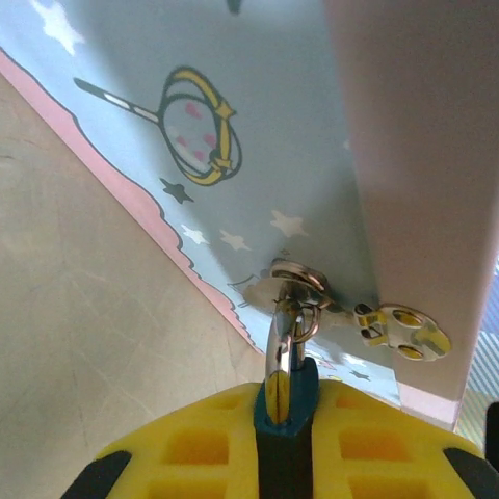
In this wrist-cam shot, is the yellow paw-shaped charm located at (403, 329) right of the fingers?
A. Yes B. No
Answer: A
What horizontal-and-vertical displacement aligns the gripper with the pastel box located at (266, 125)?
A. 0.003 metres to the left and 0.064 metres up B. 0.003 metres to the left and 0.064 metres down
Answer: A
What movement along the gripper's own three axes takes its tips to the padlock located at (287, 403), in m?
Answer: 0.000 metres to the right, 0.016 metres up and 0.015 metres back.
